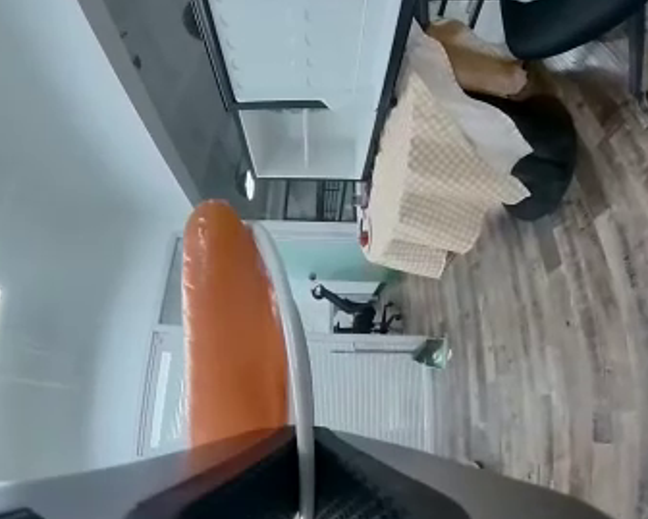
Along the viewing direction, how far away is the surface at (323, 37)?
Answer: 54 cm.
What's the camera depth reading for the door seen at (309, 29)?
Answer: 52 cm.
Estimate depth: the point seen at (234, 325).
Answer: 10 cm.
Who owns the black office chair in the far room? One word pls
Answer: Unknown
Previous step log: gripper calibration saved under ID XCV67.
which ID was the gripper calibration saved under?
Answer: XCV67
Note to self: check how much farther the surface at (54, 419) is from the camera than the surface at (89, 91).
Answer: 23 cm.
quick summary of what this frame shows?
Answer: A sideways view of an indoor room with a glossy orange object up close, a checked cloth, black chairs and a plank-patterned floor.
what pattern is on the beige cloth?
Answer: Small checks
